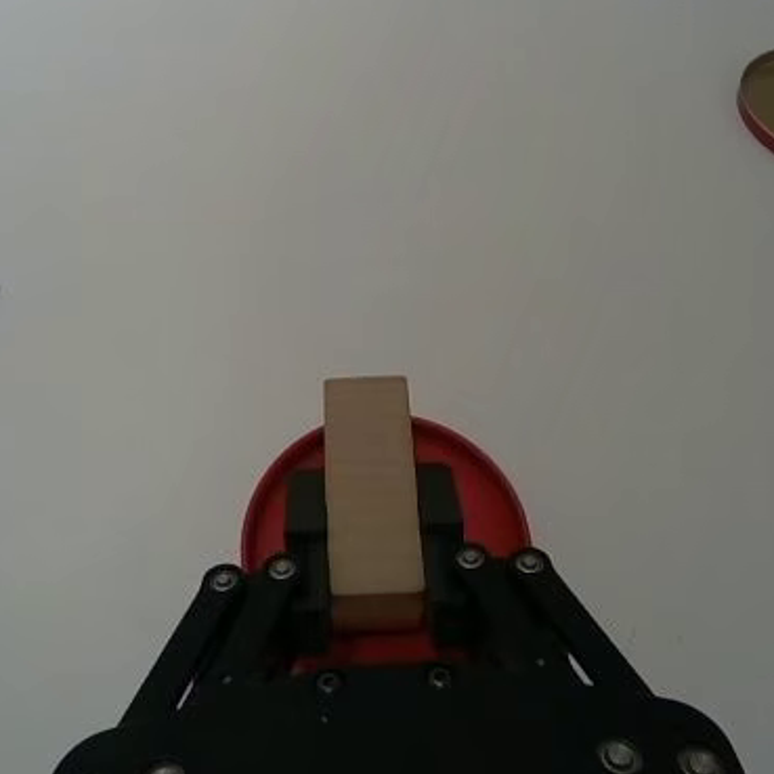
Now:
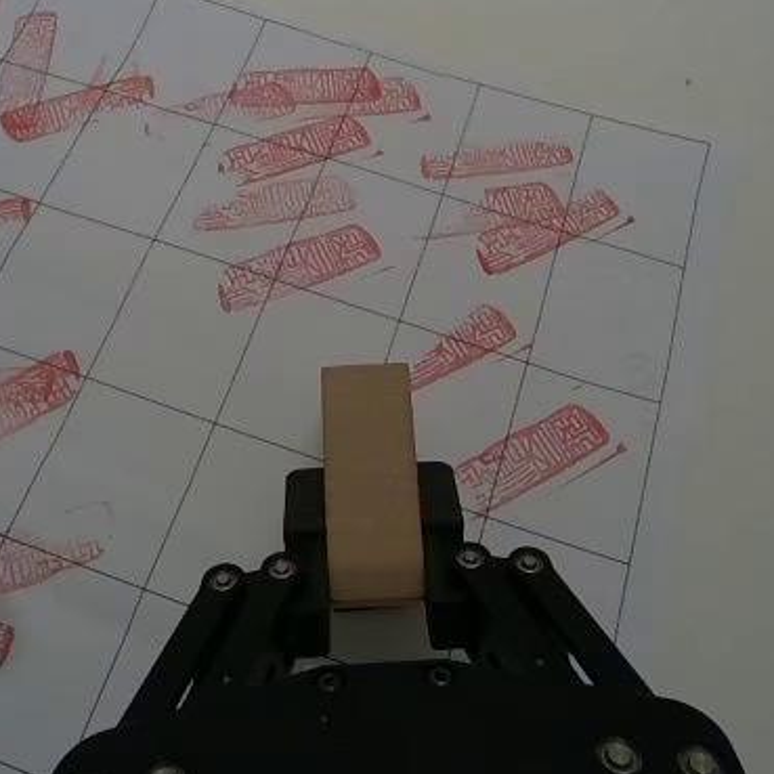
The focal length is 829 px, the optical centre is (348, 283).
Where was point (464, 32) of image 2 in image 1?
out of view
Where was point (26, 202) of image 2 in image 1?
out of view
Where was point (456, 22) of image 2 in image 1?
out of view
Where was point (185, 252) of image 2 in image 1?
out of view
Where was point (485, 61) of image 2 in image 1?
out of view
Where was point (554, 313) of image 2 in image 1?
out of view
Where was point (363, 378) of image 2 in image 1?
moved
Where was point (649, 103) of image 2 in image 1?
out of view
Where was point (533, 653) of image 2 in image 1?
on the gripper
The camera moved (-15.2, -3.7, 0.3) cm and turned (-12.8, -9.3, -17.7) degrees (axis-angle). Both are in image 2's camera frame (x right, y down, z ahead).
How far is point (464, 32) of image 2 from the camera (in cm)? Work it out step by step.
Same point in image 1: out of view, so can't triangulate
Depth ≈ 23.7 cm
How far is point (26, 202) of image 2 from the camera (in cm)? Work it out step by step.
Same point in image 1: out of view, so can't triangulate
Depth ≈ 21.5 cm
